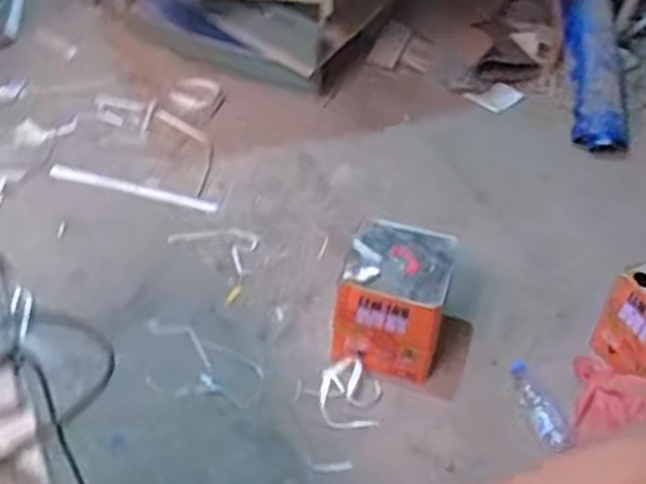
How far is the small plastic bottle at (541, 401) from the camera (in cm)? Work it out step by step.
Edges: (513, 363), (564, 448)
True size ~ 22.5 cm
Size in the image = sqrt((564 - 513)**2 + (448 - 363)**2) = 99 px
Focal length ~ 800 px
Distance = focal length * true size / size in the image = 800 * 22.5 / 99 = 181.8 cm
